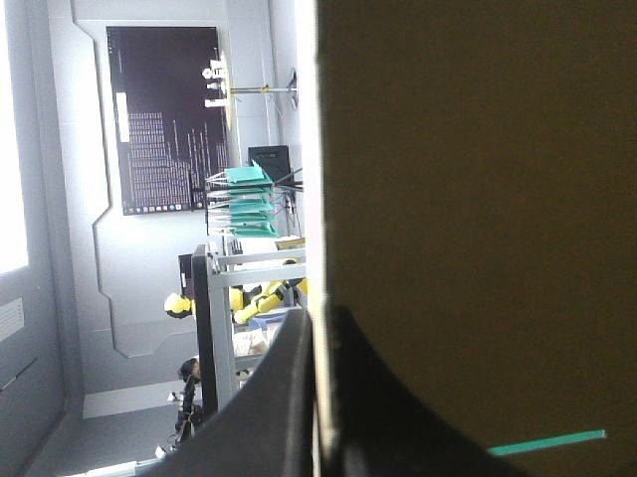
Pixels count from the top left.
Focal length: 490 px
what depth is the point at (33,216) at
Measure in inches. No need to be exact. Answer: I'd say 165 inches.
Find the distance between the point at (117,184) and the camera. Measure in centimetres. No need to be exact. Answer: It's roughly 455 centimetres from the lens.
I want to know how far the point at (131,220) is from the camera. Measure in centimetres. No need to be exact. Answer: Estimated at 459 centimetres.
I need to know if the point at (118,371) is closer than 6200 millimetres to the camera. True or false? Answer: True
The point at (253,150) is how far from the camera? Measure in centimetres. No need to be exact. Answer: Close to 460 centimetres.
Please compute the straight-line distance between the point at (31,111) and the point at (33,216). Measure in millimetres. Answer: Close to 898 millimetres.
